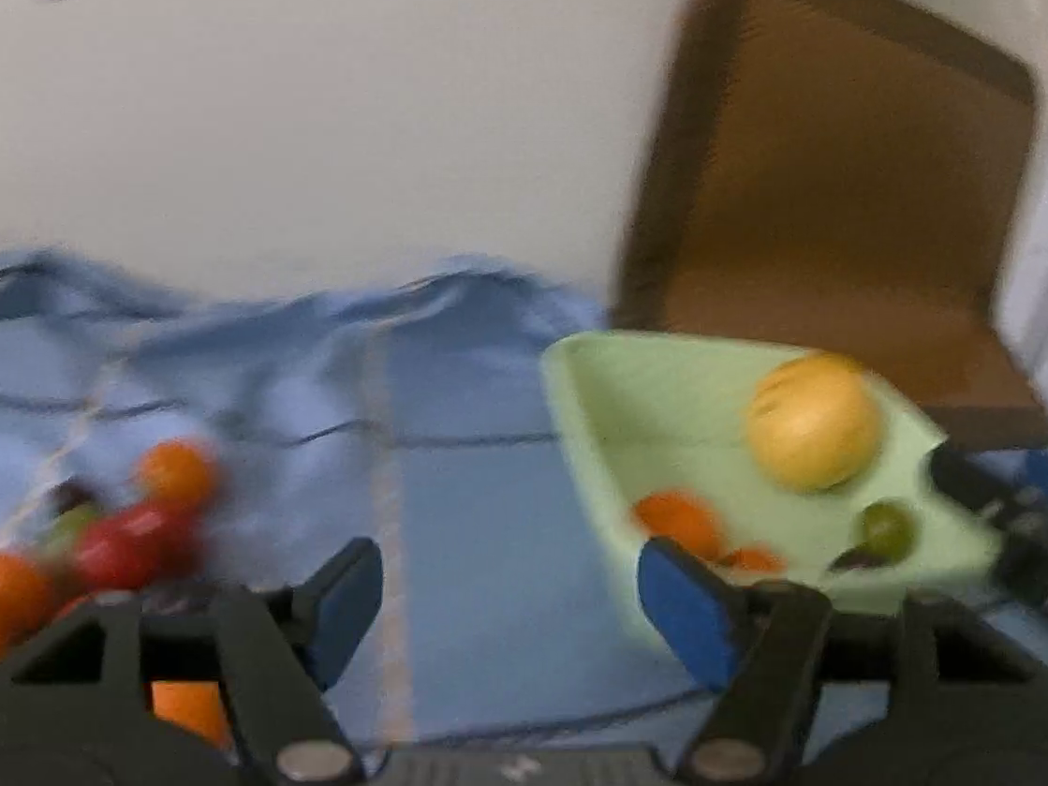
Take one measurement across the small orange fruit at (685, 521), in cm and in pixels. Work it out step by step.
Physical size ≈ 3.2 cm
Opposite edges: (641, 499), (722, 539)
Size in pixels = √((722 - 641)² + (539 - 499)²) = 90 px
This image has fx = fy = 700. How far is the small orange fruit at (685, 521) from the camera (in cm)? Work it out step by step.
Depth = focal length × physical size / size in pixels = 700 × 3.2 / 90 = 24.9 cm
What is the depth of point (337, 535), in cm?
25.0
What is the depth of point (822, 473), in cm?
28.6
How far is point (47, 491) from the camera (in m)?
0.235
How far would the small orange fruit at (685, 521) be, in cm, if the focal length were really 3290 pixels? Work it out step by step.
Depth = focal length × physical size / size in pixels = 3290 × 3.2 / 90 = 117.0 cm
